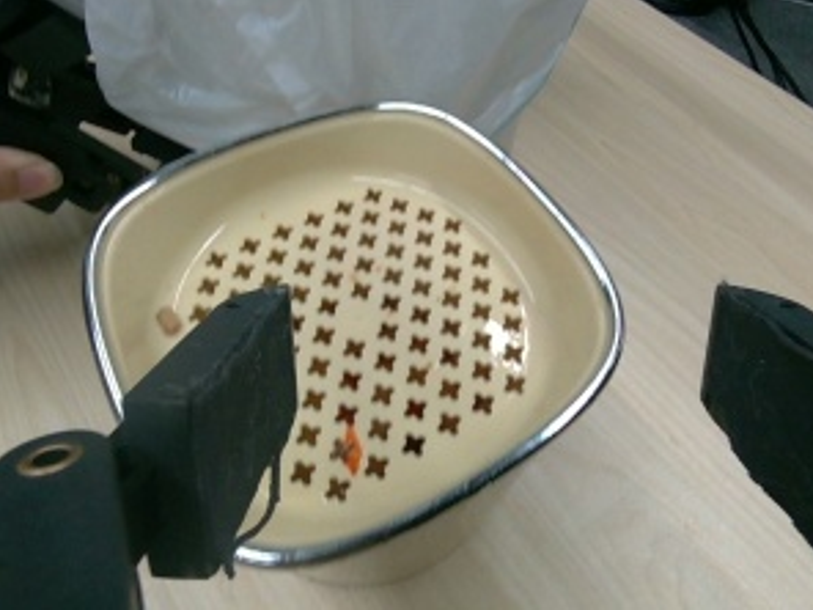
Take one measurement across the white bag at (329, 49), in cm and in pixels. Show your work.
True size ~ 18.6 cm
Opposite edges: (94, 49), (561, 49)
Size in pixels = 561 - 94 = 467 px
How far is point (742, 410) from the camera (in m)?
0.088
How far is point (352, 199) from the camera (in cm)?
23.2
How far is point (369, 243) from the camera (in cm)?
22.4
